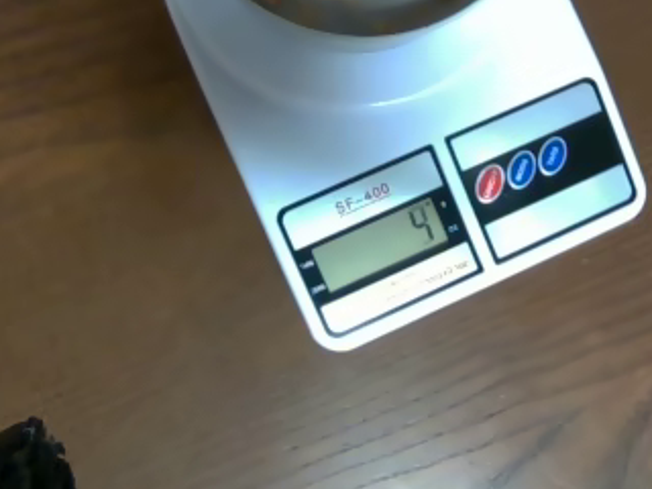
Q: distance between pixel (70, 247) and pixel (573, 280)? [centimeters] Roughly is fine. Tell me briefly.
Going straight from pixel (70, 247) to pixel (573, 280) covers 21 centimeters.
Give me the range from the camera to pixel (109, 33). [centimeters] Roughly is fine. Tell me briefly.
Pixel (109, 33) is at a depth of 28 centimeters.
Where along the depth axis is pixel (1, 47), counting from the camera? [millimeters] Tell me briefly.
From the viewpoint of this photo, pixel (1, 47) is 281 millimeters away.
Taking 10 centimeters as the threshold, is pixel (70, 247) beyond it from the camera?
Yes.
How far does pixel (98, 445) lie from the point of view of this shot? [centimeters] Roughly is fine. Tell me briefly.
Seen from the camera, pixel (98, 445) lies at a depth of 27 centimeters.
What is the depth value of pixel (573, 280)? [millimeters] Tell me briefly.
The z-distance from the camera to pixel (573, 280) is 281 millimeters.
